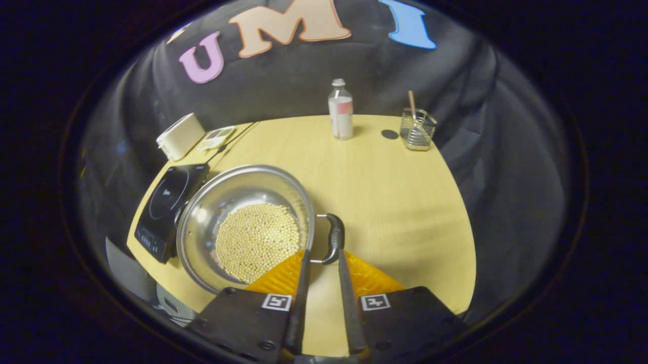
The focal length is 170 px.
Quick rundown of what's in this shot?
A gripper with orange fingers is working over a light wooden table, next to a wide metal pan holding lots of small pale round pieces. A flat black cooktop, a bottle and a wire holder are also on the table. Dark fabric hangs behind it, with big colored letters at the top.
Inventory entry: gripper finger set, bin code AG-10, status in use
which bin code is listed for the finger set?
The bin code listed is AG-10.
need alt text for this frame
Fisheye view of a gripper at the handle of a metal pan on a table with a dark curtain behind.
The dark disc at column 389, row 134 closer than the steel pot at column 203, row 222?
no
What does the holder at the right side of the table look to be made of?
It looks like metal wire.
